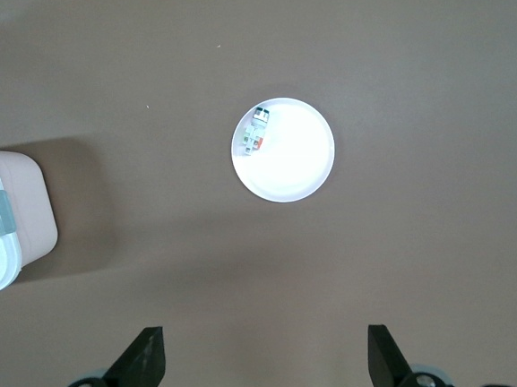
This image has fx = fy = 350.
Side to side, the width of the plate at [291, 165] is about 184 mm.
